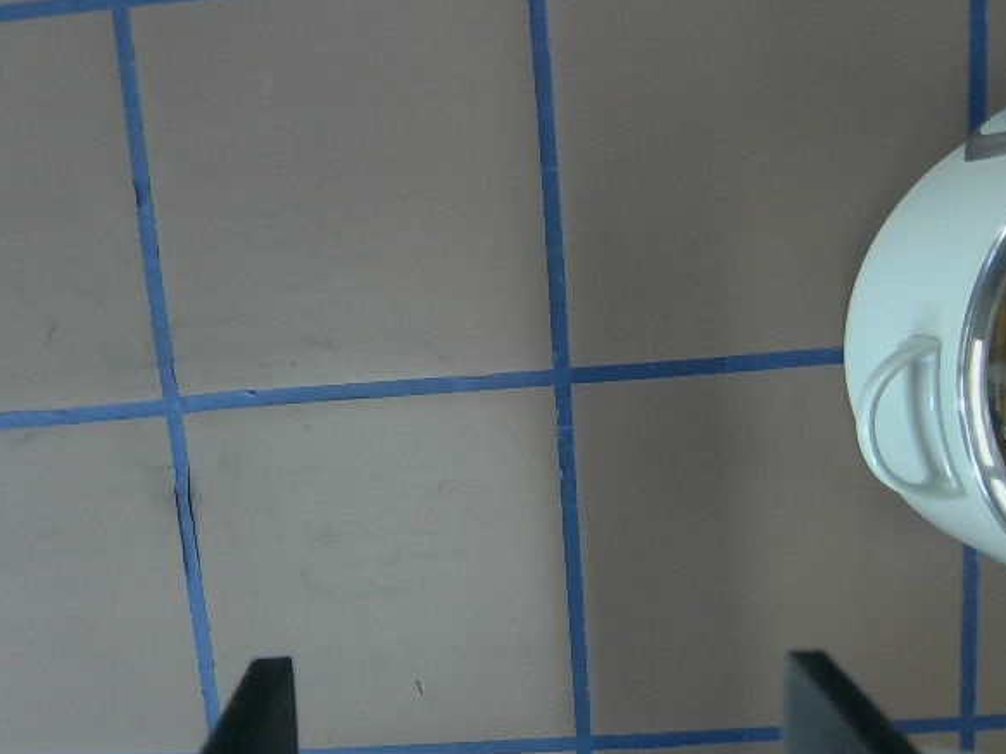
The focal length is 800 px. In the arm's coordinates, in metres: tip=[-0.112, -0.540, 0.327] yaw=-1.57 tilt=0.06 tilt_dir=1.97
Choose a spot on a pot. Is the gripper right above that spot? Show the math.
Pot: pixel (932, 323)
Where the gripper would land: (523, 410)
Error right in the image ≈ 0.181 m
Error up in the image ≈ 0.058 m
Image right, in the arm's axes = (cos(yaw), sin(yaw)) = (cos(-1.57), sin(-1.57)) = (0.001, -1.000)
Image up, in the arm's axes = (-sin(yaw), cos(yaw)) = (1.000, 0.001)
Move = error right × image right + error up × image up = 0.181 × (0.001, -1.000) + 0.058 × (1.000, 0.001) = (0.058, -0.181) m
Goal = tip + move = (-0.112, -0.540) + (0.058, -0.181) = (-0.054, -0.721) m
Length of the move = √(0.058² + (-0.181)²) = 0.190 m
Lined up (within 0.02 m)? 0.190 ≥ 0.02, so no
